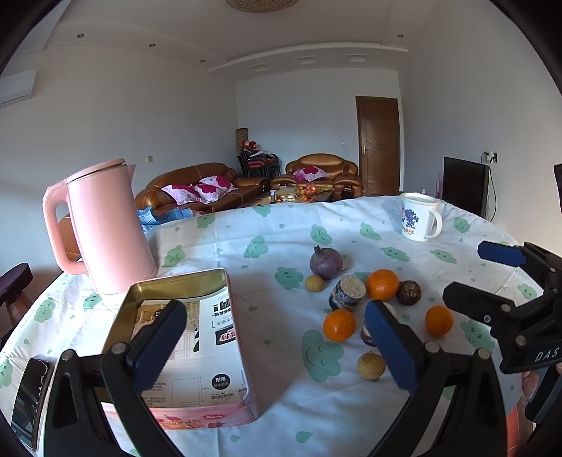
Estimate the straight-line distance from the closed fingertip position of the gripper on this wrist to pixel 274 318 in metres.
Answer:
0.142

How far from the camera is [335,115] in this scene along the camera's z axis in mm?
3699

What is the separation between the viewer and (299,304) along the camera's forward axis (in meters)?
0.279

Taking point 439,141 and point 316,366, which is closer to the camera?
point 316,366

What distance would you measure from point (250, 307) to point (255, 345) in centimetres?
6.9

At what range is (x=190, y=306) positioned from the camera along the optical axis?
0.283 m

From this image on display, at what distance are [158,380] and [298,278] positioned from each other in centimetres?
24.7

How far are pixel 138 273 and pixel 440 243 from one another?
25.11 inches

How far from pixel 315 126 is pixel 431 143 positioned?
7.724 feet

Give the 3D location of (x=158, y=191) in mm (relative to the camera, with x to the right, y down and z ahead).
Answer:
(-1409, -588, 2274)

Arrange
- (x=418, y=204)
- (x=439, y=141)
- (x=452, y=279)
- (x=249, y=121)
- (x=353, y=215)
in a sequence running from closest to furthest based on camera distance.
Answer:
(x=452, y=279)
(x=418, y=204)
(x=353, y=215)
(x=439, y=141)
(x=249, y=121)

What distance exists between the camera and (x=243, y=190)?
316.2 centimetres

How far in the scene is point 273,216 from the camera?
1.607 ft

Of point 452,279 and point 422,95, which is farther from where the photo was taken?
point 422,95

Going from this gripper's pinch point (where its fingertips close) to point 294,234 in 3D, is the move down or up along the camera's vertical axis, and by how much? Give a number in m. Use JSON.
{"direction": "up", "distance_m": 0.048}

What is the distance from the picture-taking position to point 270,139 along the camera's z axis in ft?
14.111

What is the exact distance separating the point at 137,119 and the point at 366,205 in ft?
9.854

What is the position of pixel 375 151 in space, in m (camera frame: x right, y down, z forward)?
(2.034, -1.810, 3.755)

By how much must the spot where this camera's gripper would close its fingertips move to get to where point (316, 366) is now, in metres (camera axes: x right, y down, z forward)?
(0.042, 0.092, 0.056)

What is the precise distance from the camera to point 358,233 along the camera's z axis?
0.480 m

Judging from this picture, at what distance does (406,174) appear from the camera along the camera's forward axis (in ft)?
11.573

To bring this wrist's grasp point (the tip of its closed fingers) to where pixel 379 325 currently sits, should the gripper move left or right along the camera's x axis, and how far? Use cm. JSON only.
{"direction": "right", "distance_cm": 5.1}

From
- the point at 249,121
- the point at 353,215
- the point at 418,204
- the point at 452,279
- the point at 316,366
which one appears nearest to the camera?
the point at 316,366

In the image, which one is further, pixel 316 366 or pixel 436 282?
pixel 436 282

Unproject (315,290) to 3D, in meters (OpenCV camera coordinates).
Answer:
(0.057, 0.070, 0.296)

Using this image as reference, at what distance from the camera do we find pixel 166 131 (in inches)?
102.96

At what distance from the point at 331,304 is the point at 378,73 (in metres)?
4.882
